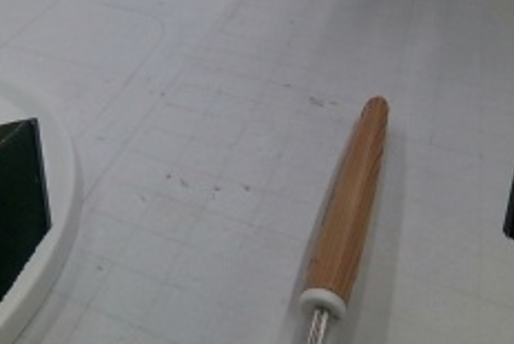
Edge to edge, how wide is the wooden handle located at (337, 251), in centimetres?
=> I'd say 1.8 centimetres.
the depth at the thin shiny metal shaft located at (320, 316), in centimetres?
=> Roughly 16.4 centimetres.
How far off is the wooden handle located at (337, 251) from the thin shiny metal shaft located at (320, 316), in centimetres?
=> Straight line: 2.4 centimetres.
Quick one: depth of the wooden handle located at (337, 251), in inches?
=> That's 6.9 inches.
